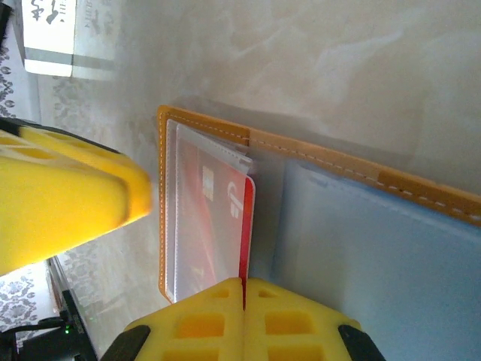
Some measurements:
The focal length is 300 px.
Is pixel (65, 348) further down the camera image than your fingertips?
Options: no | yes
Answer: yes
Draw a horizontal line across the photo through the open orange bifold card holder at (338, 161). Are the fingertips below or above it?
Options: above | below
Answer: below
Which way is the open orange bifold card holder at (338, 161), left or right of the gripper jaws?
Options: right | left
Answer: right
